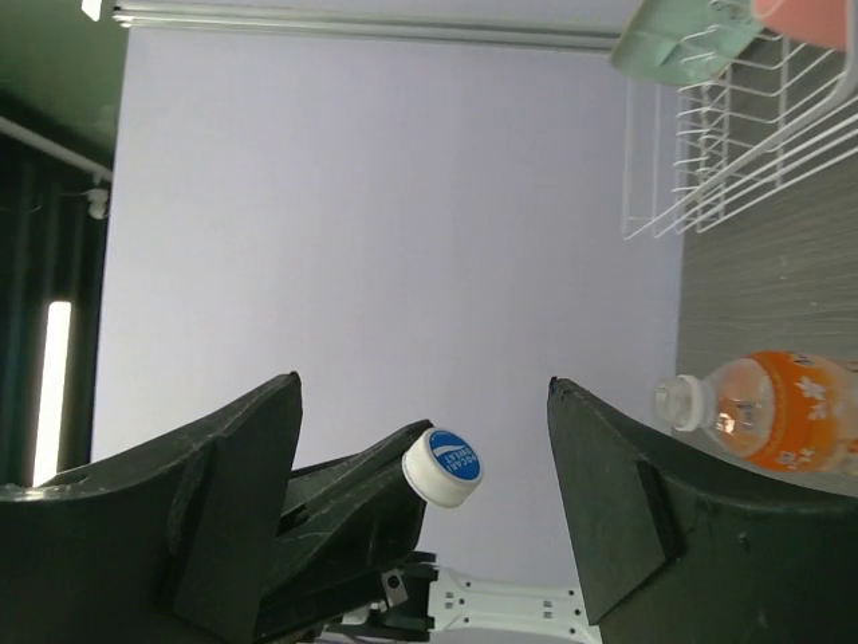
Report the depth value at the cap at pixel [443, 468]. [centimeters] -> roughly 19.9 cm
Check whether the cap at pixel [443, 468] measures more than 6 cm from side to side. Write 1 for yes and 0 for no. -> 0
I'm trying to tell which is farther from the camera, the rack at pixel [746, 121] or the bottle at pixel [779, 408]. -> the rack
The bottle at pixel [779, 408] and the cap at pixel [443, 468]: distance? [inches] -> roughly 7.1 in
